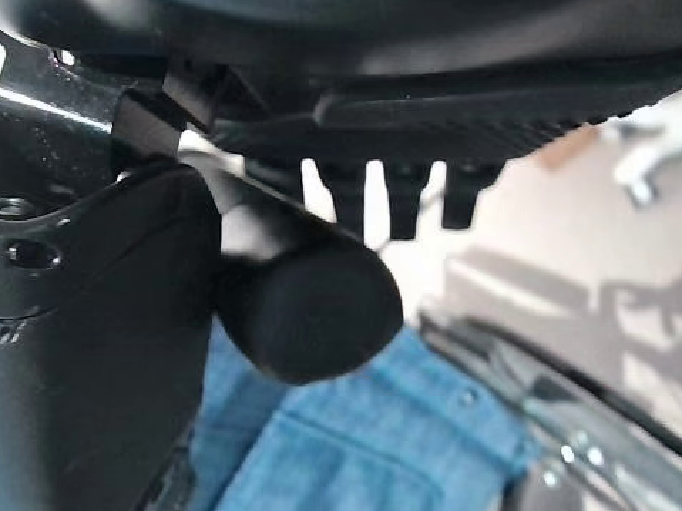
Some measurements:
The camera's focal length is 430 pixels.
The spot at pixel <331, 125> to the spot at pixel <494, 118>, how far? In inches, please. Straight line: 0.9 inches.
How far does the camera sit from the spot at pixel <49, 450>? In inches, please. I'd say 2.4 inches.
Tell me the distance between the camera and the spot at pixel <331, 125>. In inches, please. About 2.5 inches.
What's the distance from my viewpoint to the spot at pixel <494, 118>? In inches, please. Roughly 2.5 inches from the viewpoint.
Are the camera and the spot at pixel <302, 238> less than 1 inch apart? True or false? false
